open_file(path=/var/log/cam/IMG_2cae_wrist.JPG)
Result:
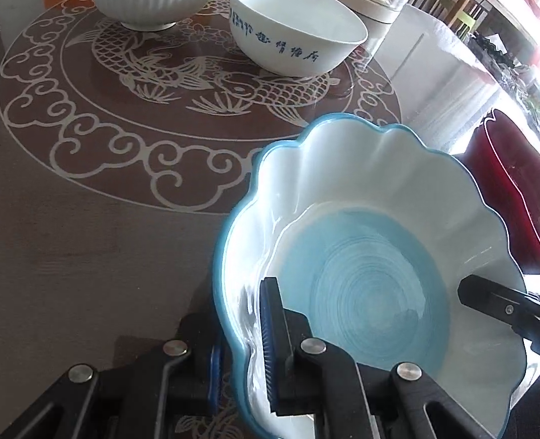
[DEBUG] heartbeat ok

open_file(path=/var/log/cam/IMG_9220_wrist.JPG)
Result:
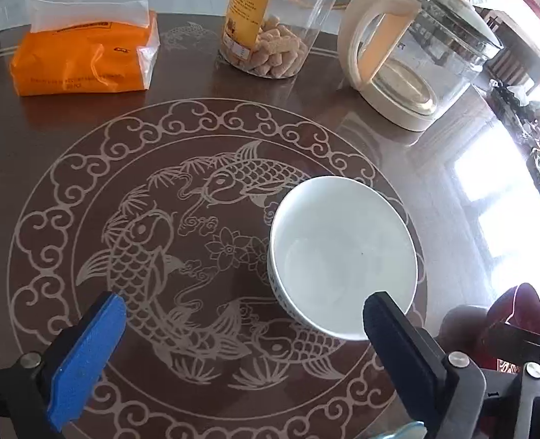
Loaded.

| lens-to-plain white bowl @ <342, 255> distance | 22.5 centimetres |
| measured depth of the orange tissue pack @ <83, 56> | 21.1 centimetres |
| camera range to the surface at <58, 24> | 18.4 centimetres |
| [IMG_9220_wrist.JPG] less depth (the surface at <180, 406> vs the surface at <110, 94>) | the surface at <180, 406> |
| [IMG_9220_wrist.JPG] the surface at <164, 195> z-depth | 22.4 centimetres |
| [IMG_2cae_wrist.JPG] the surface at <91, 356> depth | 10.3 centimetres |
